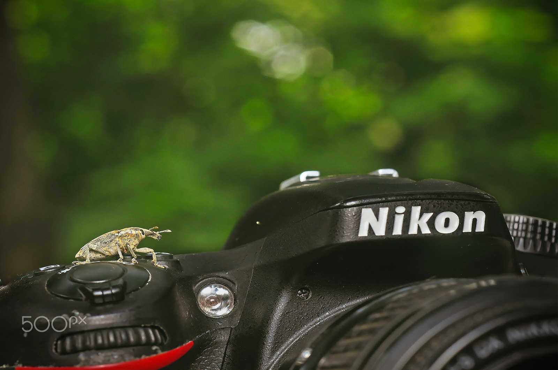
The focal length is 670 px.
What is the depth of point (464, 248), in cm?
13.6
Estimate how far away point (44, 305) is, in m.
0.123
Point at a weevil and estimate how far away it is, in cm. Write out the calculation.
Location: (119, 245)
Edges: (76, 253), (170, 231)
Size in pixels = sqrt((170 - 76)**2 + (253 - 231)**2) = 97 px
True size ~ 2.1 cm
Depth = focal length * true size / size in pixels = 670 * 2.1 / 97 = 14.5 cm
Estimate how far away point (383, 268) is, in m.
0.137
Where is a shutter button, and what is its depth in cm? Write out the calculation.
Location: (97, 282)
Edges: (46, 286), (149, 277)
Size in pixels = sqrt((149 - 46)**2 + (286 - 277)**2) = 103 px
True size ~ 1.9 cm
Depth = focal length * true size / size in pixels = 670 * 1.9 / 103 = 12.4 cm
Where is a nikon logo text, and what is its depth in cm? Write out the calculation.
Location: (417, 221)
Edges: (360, 221), (483, 221)
Size in pixels = 483 - 360 = 123 px
True size ~ 2.4 cm
Depth = focal length * true size / size in pixels = 670 * 2.4 / 123 = 13.1 cm
